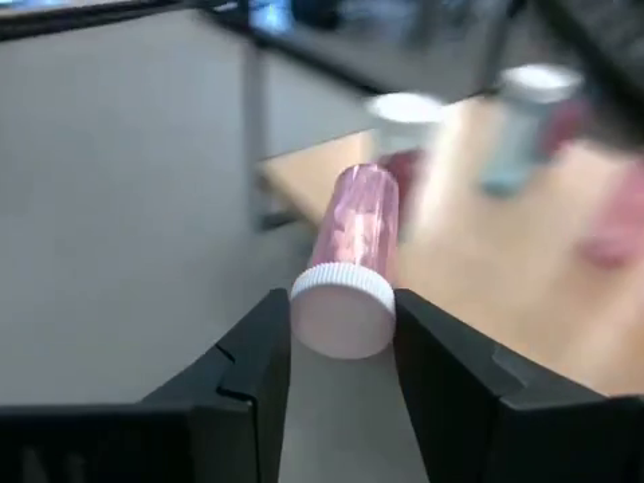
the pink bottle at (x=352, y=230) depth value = 4.9 inches
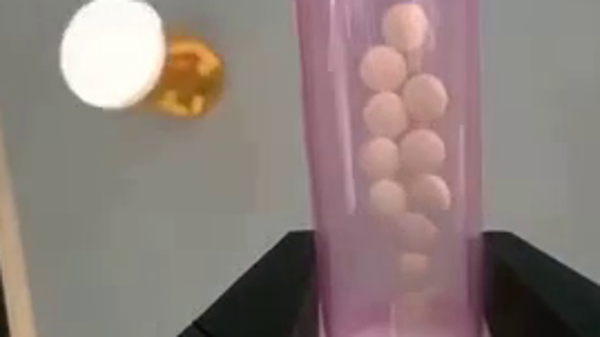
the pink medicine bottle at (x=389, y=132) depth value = 3.3 inches
